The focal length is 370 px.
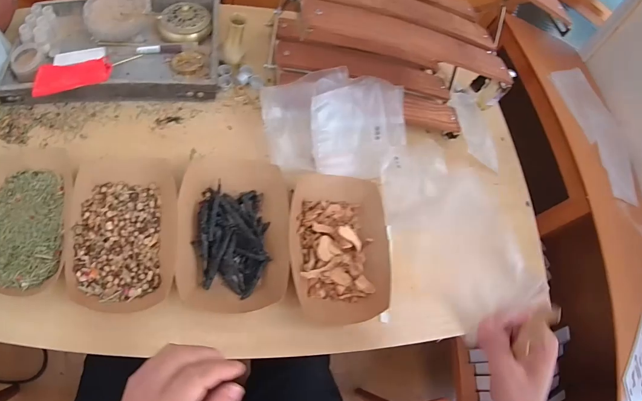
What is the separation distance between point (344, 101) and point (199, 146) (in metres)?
0.19

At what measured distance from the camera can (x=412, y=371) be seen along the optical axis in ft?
4.10

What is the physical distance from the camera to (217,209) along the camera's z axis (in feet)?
1.31

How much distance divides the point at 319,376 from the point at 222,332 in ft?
1.07

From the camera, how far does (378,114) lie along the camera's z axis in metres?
0.48

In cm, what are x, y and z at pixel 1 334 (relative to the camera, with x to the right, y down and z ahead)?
(-33.1, 14.5, 26.6)

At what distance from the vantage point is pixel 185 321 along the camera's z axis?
34.2 centimetres

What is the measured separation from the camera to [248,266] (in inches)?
15.65

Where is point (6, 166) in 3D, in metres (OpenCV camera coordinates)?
(-0.370, -0.044, 0.326)

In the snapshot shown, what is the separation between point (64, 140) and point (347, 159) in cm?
35.8

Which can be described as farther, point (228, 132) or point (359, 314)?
point (228, 132)

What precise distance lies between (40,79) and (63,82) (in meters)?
0.03

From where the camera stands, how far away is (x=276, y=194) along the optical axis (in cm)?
42.7

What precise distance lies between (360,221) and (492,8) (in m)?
0.44

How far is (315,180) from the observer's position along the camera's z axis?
43.9cm

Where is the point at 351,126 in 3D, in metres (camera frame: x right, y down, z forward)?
(0.040, -0.093, 0.464)

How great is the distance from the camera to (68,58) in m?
0.39

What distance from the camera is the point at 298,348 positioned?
0.39 m

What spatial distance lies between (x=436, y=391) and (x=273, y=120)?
1158 mm
